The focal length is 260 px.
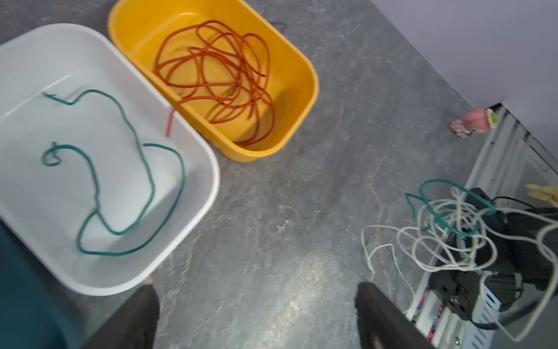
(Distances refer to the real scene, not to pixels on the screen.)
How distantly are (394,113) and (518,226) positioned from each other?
21.4 centimetres

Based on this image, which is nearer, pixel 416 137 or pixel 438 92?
pixel 416 137

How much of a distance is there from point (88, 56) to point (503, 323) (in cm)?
66.1

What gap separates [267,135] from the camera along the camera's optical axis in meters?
0.349

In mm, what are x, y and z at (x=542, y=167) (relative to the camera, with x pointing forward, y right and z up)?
(578, 526, 18)

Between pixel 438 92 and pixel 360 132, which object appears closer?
pixel 360 132

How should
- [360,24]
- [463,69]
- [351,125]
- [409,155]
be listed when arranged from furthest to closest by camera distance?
[463,69]
[360,24]
[409,155]
[351,125]

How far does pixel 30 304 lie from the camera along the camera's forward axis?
0.748 ft

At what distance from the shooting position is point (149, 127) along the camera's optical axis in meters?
0.302

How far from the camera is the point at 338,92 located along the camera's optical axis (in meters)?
0.432

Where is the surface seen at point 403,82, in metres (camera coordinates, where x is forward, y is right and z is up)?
(0.495, 0.229, 0.162)

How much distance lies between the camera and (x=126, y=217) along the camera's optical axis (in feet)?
0.901

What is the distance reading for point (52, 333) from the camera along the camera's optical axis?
23.1 cm

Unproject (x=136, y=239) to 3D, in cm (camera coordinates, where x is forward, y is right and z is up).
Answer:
(27.4, -15.8, -6.6)

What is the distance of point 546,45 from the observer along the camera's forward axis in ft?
1.582

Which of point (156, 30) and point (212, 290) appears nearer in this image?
point (212, 290)

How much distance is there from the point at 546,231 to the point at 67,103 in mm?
573

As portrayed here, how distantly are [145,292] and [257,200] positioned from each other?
25.4 centimetres

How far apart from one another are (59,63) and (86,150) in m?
0.097

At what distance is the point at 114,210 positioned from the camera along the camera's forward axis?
27.2 centimetres

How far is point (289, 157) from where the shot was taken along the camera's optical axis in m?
0.370

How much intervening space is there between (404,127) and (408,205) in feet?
0.417

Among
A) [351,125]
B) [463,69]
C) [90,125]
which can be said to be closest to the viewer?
[90,125]
